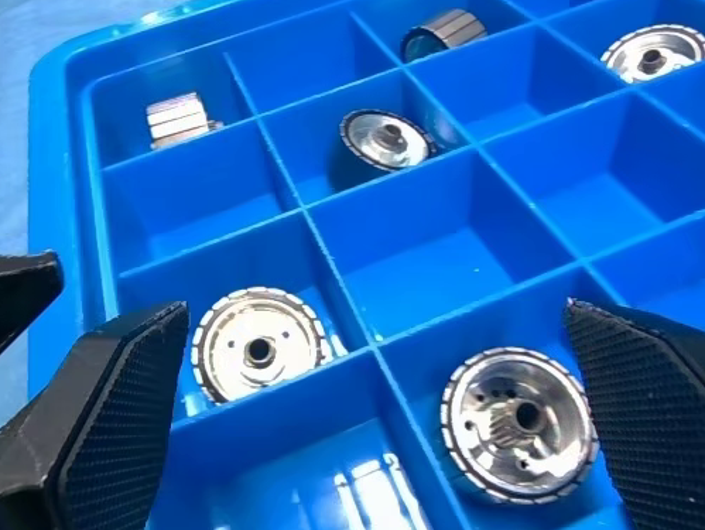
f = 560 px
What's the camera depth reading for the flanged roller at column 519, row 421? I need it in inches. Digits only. 5.4
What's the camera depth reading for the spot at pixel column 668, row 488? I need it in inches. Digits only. 3.1
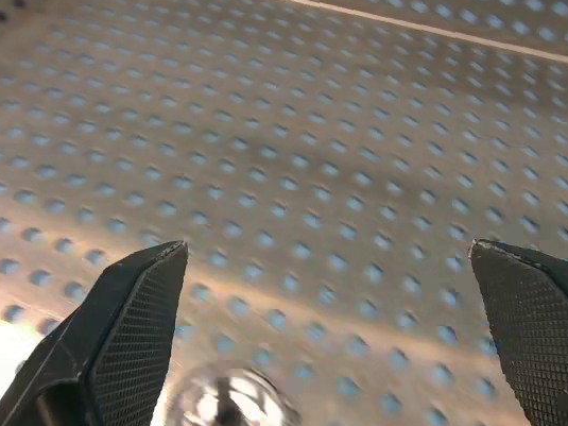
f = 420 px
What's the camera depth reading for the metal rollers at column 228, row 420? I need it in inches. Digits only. 5.7
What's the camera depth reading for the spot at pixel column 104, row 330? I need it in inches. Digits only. 2.5
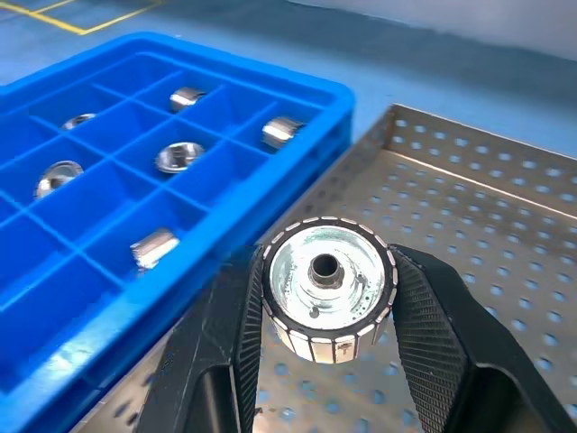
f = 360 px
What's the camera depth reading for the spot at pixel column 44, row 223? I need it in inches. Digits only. 8.0
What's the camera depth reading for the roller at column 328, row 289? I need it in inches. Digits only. 3.6
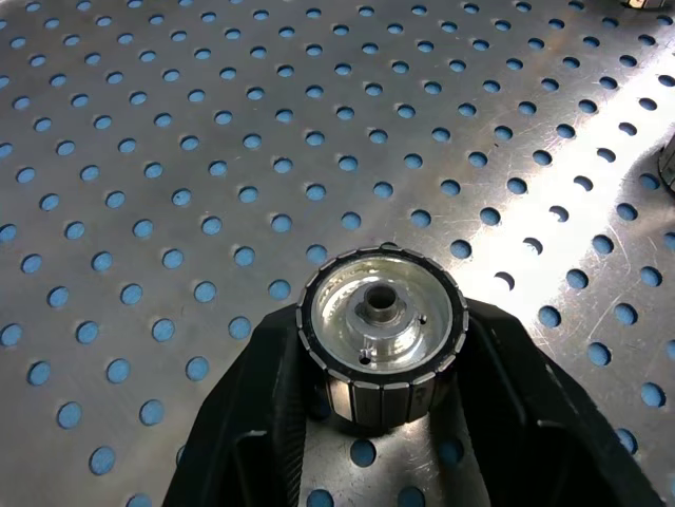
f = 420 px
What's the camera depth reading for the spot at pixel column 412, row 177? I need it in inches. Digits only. 5.6
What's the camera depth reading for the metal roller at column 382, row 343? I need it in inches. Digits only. 3.5
